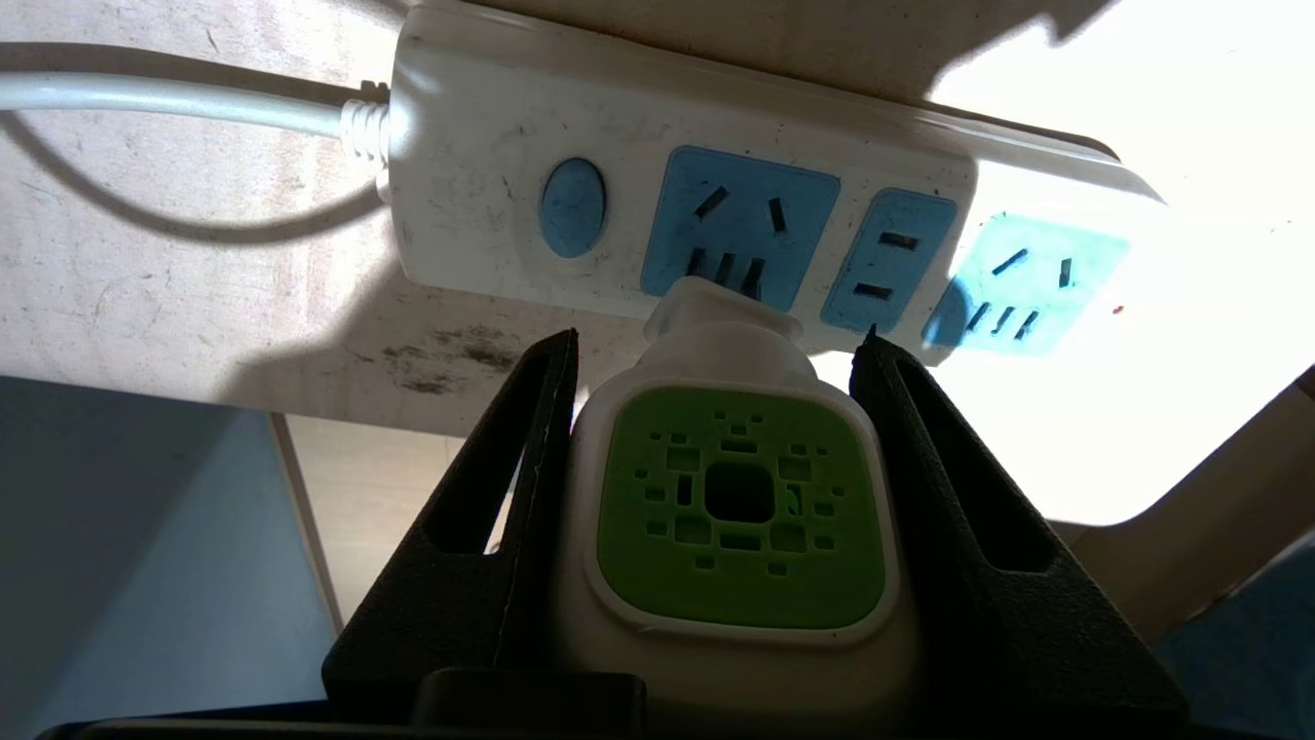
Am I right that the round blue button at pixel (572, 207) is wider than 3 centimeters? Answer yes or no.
no

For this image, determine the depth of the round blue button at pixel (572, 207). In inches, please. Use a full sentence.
The camera is separated from the round blue button at pixel (572, 207) by 5.5 inches.

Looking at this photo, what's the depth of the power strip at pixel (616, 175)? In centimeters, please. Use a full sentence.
In this image, the depth of the power strip at pixel (616, 175) is roughly 13.7 centimeters.

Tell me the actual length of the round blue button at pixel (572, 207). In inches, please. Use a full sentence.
The physical length of the round blue button at pixel (572, 207) comes to roughly 0.8 inches.

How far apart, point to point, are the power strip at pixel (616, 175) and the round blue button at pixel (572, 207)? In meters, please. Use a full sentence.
As the crow flies, the power strip at pixel (616, 175) to the round blue button at pixel (572, 207) is 0.011 meters.

